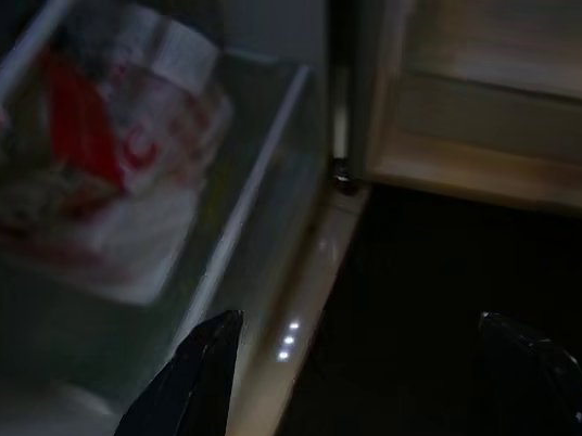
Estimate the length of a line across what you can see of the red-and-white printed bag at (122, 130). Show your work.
Real size: about 27.6 cm
Endpoints: (56, 276), (173, 19)
Size in pixels = sqrt((173 - 56)^2 + (276 - 19)^2) = 282 px
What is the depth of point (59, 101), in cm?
34.7
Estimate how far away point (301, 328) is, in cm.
74.3
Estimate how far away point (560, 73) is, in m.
0.446
